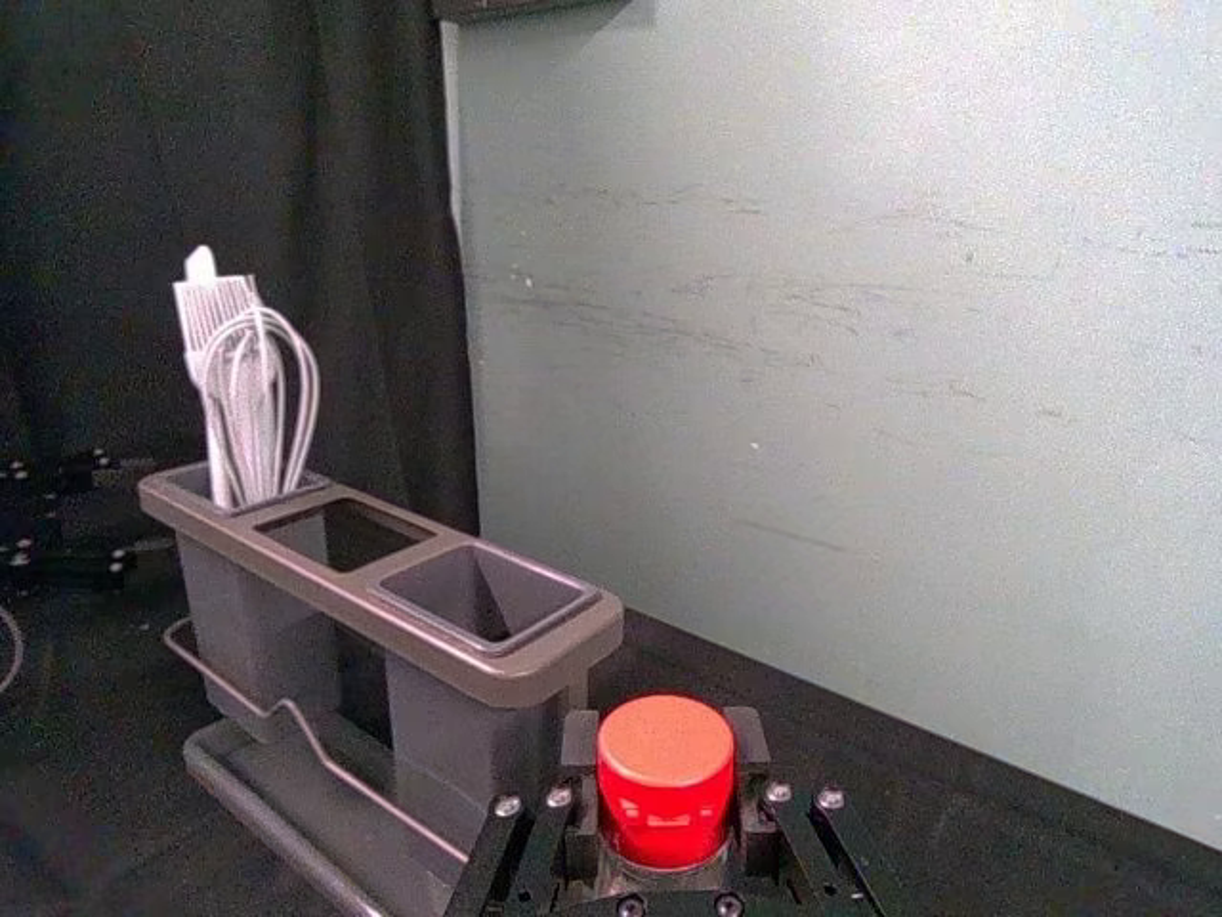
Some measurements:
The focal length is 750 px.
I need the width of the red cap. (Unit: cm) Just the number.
2.5
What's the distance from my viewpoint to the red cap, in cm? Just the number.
14.0
